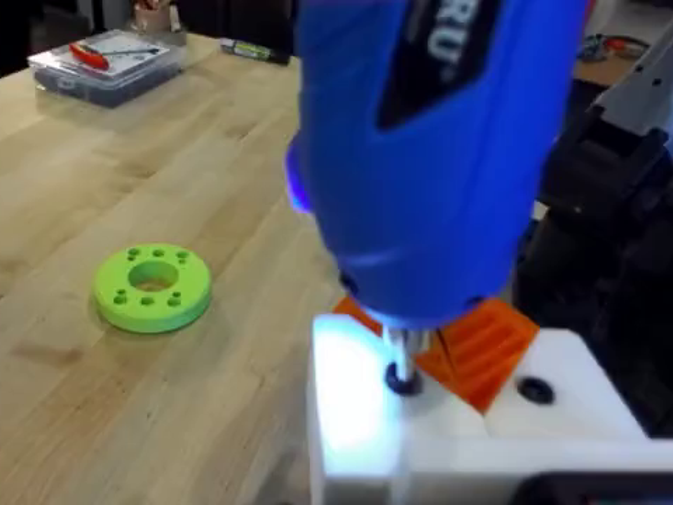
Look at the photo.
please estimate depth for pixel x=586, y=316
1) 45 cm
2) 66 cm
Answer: 1)
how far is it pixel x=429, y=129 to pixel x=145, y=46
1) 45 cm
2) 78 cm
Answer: 2)
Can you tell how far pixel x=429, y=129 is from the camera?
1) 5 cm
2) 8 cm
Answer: 2)
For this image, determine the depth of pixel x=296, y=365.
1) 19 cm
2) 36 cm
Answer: 2)
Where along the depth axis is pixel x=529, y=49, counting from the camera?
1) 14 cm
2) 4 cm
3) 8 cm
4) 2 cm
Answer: 3)
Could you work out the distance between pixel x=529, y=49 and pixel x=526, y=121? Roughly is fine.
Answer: 1 cm
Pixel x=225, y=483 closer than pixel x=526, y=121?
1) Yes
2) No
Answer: 2)
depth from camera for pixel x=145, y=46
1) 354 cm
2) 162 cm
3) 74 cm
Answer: 3)
